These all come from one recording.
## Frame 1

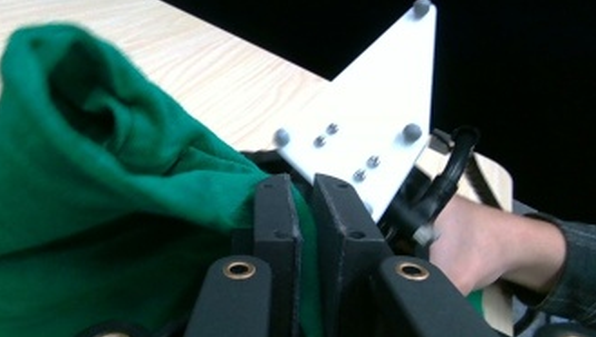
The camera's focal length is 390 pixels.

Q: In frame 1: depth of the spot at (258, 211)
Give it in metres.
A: 0.088 meters.
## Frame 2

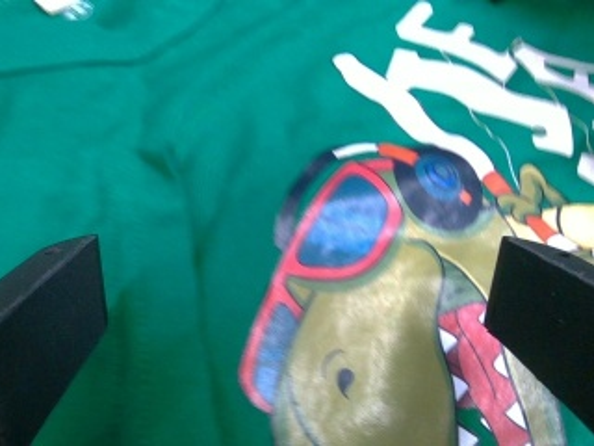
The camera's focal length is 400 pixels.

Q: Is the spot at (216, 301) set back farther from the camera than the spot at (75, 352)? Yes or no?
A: Yes.
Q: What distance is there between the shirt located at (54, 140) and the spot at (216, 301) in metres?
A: 0.075 meters.
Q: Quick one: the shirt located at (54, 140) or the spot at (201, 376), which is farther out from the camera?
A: The shirt located at (54, 140).
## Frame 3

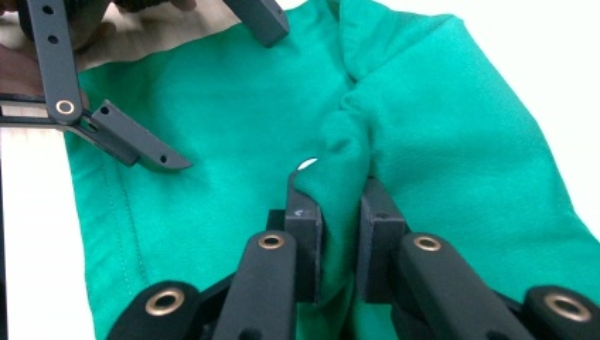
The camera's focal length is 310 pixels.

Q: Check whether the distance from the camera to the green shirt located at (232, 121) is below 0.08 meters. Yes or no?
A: No.
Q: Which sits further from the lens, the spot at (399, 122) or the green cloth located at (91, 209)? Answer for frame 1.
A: The spot at (399, 122).
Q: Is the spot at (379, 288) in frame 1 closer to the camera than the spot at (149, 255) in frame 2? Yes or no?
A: Yes.
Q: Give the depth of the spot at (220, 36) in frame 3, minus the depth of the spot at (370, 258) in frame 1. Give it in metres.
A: 0.111 meters.
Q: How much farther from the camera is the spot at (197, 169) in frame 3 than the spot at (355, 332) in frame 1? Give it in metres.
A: 0.064 meters.
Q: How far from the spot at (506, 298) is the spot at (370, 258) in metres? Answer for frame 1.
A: 0.260 meters.
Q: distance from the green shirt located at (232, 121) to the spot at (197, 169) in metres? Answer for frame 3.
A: 0.032 meters.
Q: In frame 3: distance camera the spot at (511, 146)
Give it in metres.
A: 0.097 meters.
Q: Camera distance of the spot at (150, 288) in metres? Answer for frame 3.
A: 0.059 meters.
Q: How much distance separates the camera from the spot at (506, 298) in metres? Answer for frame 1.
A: 0.288 meters.
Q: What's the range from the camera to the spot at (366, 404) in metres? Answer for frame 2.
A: 0.099 meters.
